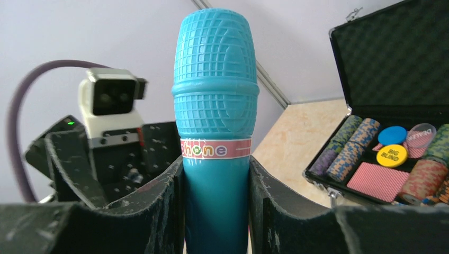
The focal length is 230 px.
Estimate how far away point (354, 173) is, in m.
0.47
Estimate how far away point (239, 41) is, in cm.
9.6
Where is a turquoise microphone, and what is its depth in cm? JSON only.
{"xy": [215, 91], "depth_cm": 9.5}
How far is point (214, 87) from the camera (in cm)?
9.3
